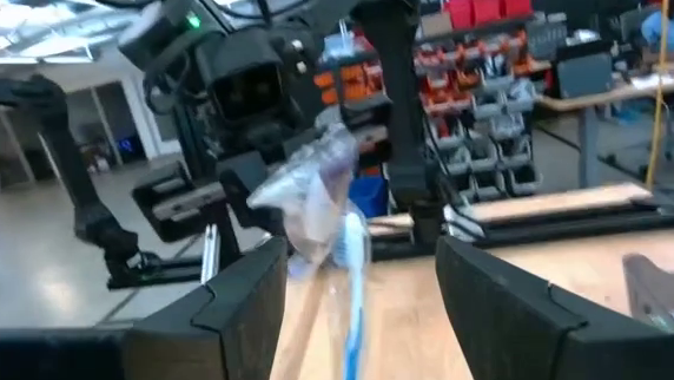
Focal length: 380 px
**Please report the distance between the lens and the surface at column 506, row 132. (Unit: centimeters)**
That's 206.5 cm.

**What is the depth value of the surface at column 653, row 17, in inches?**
Its depth is about 95.7 in.

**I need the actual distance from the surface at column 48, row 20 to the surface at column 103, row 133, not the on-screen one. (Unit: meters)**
The distance is about 1.403 m.

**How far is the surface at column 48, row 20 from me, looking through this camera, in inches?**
Roughly 168.1 in from the viewpoint.

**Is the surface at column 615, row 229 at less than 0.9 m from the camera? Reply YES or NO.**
YES

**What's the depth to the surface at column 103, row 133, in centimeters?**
Around 483.6 cm.

